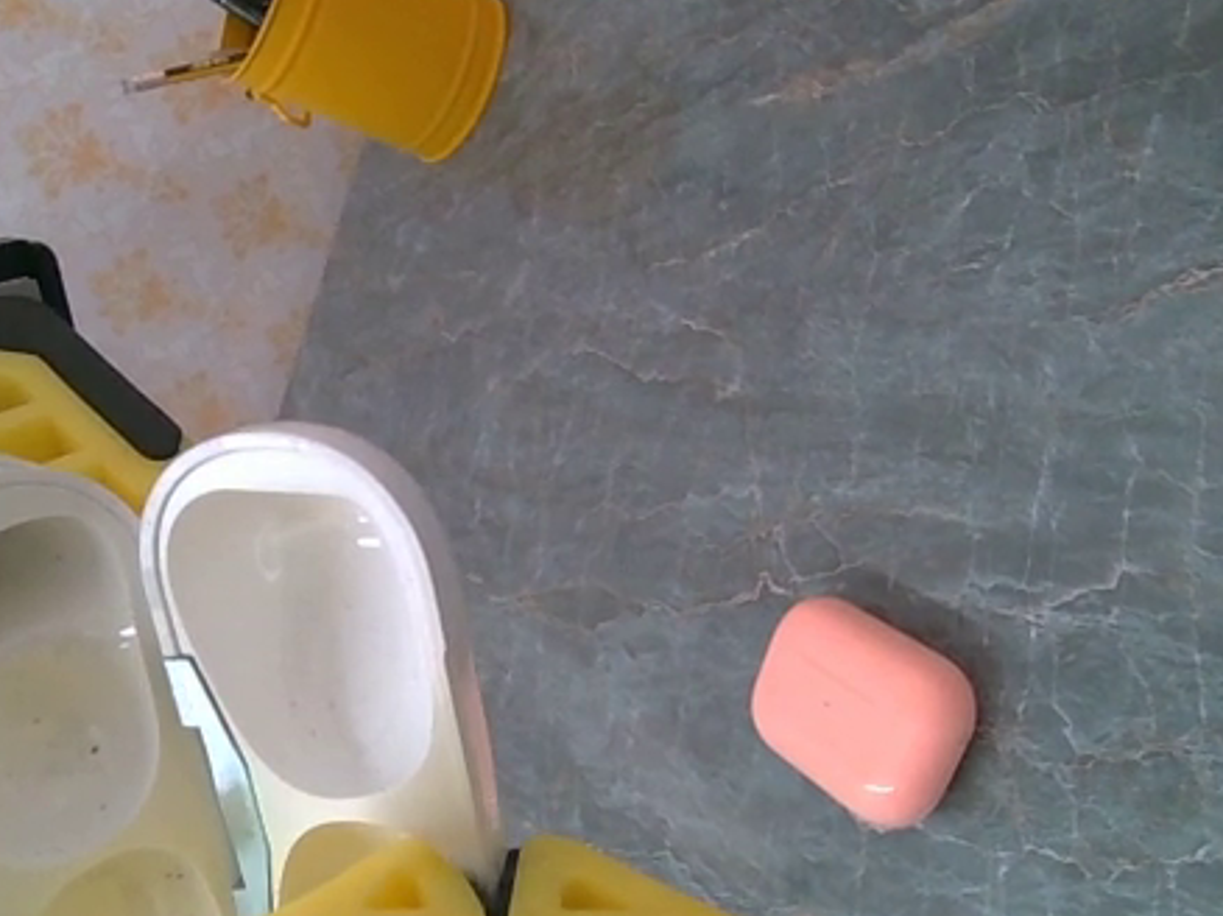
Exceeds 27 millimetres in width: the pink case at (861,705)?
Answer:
Yes
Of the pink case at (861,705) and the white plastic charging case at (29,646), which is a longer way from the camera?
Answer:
pink case
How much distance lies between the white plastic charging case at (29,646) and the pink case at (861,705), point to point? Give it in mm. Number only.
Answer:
222
